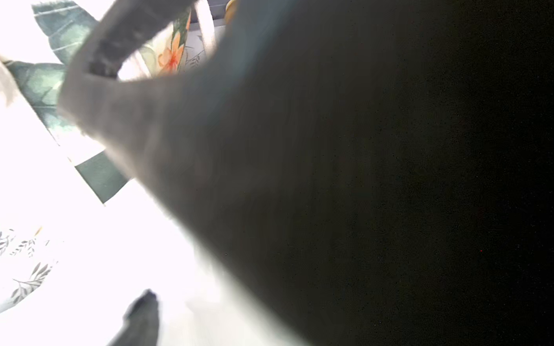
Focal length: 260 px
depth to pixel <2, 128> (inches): 4.9
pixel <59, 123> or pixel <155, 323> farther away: pixel <59, 123>
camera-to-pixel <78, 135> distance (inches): 6.3
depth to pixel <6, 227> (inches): 11.1
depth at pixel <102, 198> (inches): 8.6
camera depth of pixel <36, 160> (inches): 6.0
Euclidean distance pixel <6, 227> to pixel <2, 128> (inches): 9.8
